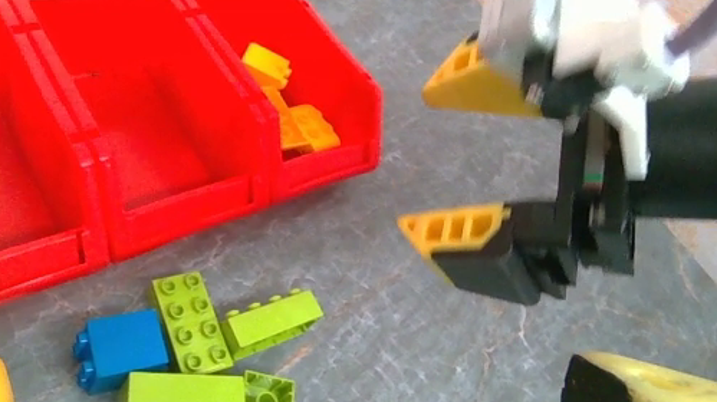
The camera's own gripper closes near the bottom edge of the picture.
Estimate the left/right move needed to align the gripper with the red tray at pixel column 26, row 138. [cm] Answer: 16.7cm left
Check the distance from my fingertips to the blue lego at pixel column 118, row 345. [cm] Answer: 23.0cm
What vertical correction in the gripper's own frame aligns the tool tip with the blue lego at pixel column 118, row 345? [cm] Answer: 14.0cm down
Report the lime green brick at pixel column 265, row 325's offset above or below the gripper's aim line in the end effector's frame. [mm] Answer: 158mm down
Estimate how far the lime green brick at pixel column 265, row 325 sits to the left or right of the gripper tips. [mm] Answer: 11mm left
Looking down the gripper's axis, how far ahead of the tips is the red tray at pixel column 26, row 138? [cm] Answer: 26.8cm
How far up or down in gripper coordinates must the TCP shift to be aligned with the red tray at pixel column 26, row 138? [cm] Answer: 6.6cm down
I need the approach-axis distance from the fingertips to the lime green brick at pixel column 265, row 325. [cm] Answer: 19.9cm
